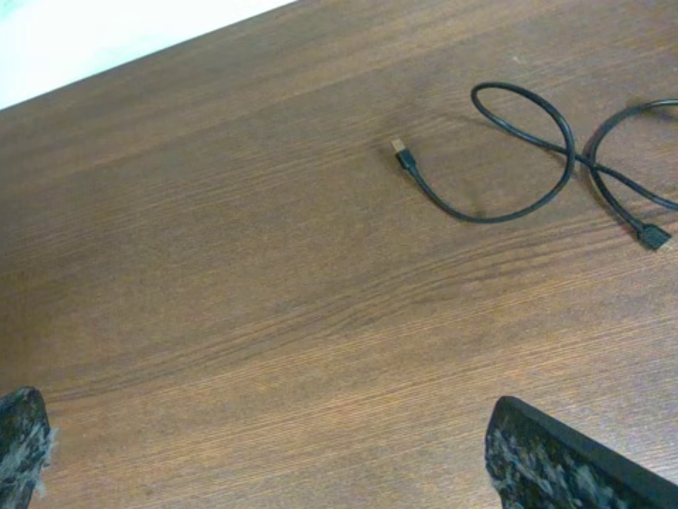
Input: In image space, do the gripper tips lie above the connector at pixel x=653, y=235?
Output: No.
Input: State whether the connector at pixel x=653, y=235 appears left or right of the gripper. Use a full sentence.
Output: Relative to the gripper, the connector at pixel x=653, y=235 is on the right.
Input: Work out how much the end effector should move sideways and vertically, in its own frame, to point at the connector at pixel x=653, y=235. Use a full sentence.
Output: To center the connector at pixel x=653, y=235 on the tool axis, the gripper moves 12.8 inches to the right and 3.3 inches down.
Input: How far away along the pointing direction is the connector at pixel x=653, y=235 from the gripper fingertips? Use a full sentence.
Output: The gripper's remaining advance to be level with the connector at pixel x=653, y=235 is 11.4 inches.
